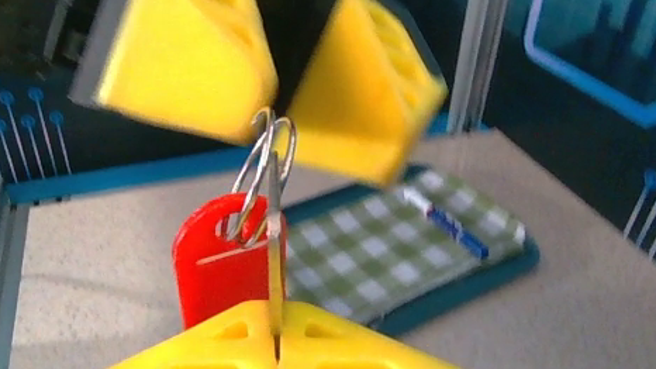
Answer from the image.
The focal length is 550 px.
Prompt: Gripper-to-red tag at (220, 275) alignment offset, please.
Response: left 1.1 cm and up 0.2 cm

Prompt: How far must the jaws travel forward to reach the level of the red tag at (220, 275)?
Response: 1.2 cm

